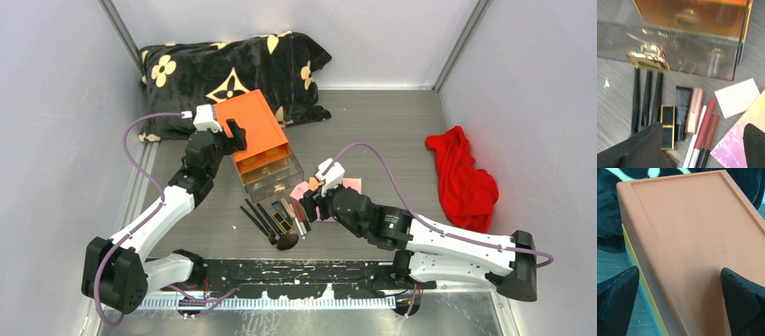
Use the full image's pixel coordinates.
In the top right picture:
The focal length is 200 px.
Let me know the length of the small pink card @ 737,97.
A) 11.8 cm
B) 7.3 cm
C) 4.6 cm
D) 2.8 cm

B)

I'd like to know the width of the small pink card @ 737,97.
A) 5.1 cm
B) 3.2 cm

A)

